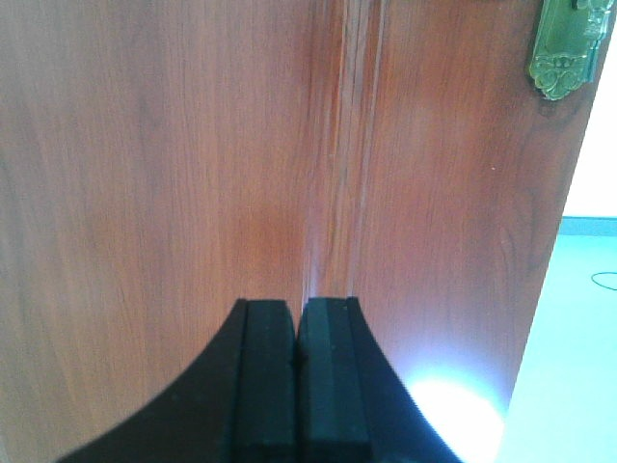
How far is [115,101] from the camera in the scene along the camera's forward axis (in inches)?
18.41

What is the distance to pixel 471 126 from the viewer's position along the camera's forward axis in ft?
1.497

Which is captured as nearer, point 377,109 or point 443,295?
point 377,109

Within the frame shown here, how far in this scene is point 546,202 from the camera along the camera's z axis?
48.4 centimetres

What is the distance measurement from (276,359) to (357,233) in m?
0.434

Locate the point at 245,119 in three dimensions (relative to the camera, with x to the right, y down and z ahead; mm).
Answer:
(-52, -90, 467)

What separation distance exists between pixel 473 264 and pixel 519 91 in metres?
0.188

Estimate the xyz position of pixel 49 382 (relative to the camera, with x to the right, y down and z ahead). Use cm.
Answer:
(-32.6, 22.6, 62.9)

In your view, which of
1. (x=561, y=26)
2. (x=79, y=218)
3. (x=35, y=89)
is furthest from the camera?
(x=79, y=218)

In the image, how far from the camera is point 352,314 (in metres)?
0.097

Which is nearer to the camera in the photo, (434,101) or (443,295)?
(434,101)

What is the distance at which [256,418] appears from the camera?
7.0cm

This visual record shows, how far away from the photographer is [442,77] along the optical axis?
1.438 feet

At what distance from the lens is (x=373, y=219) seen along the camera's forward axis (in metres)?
0.505

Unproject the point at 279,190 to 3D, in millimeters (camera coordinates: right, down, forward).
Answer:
(-20, -21, 497)

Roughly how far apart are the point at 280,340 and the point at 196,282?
1.564 feet

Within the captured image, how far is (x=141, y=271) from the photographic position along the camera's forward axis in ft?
1.799

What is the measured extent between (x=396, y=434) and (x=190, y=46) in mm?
433

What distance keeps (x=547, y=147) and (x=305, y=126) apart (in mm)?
232

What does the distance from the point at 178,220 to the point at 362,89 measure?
9.38 inches

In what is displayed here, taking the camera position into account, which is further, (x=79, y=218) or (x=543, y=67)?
(x=79, y=218)

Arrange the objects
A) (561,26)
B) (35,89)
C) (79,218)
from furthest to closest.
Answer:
(79,218) → (35,89) → (561,26)

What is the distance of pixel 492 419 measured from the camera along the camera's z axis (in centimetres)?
61.3
